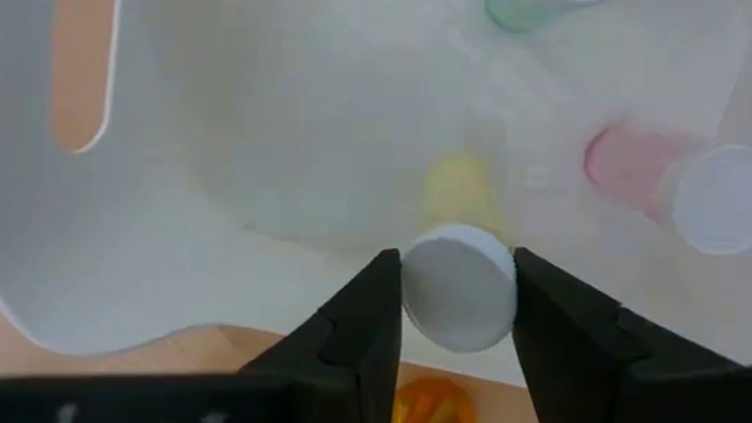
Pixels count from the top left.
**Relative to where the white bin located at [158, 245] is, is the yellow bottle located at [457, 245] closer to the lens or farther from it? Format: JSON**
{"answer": "closer"}

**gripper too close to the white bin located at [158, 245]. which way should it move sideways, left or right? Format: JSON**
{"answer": "right"}

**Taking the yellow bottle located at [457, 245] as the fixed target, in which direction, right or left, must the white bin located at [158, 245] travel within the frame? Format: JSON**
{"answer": "right"}

